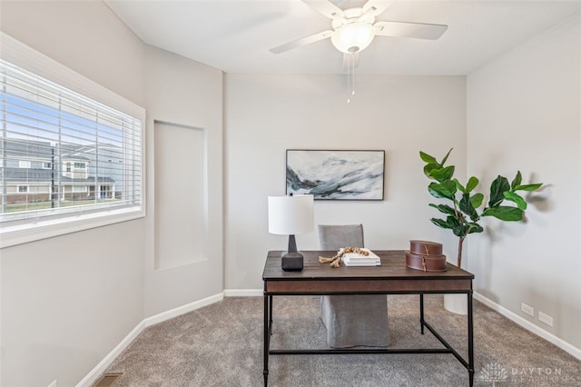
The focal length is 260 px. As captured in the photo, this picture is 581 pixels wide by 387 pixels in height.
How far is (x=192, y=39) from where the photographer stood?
8.27ft

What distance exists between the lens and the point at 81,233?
1.79m

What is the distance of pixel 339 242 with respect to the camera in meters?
2.49

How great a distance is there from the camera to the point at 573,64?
7.19 ft

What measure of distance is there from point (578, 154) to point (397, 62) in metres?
1.89

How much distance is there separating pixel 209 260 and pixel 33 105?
84.1 inches

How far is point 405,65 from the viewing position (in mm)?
3092

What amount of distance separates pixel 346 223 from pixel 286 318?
4.52ft

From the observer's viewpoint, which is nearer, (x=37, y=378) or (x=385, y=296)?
(x=37, y=378)

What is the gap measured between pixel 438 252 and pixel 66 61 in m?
2.89

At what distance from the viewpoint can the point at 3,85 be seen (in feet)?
4.34

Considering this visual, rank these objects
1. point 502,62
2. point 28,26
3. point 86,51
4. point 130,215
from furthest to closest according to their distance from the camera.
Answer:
point 502,62
point 130,215
point 86,51
point 28,26

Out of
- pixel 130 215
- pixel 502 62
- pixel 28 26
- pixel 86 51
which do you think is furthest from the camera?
pixel 502 62

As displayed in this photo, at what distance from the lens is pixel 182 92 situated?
9.32 feet

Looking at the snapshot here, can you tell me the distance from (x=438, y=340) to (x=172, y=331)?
2.47m

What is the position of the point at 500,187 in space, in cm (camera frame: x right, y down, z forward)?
(214, -6, 261)

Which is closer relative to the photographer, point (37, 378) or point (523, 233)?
point (37, 378)

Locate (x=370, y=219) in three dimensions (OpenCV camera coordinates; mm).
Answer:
(1060, 341, 3371)

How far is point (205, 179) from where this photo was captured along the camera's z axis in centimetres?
308

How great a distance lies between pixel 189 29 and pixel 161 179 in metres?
1.51

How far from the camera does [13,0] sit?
1.36 metres

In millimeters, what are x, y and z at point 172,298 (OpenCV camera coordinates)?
(-1287, 1139, 2775)

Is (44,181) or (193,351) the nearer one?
(44,181)
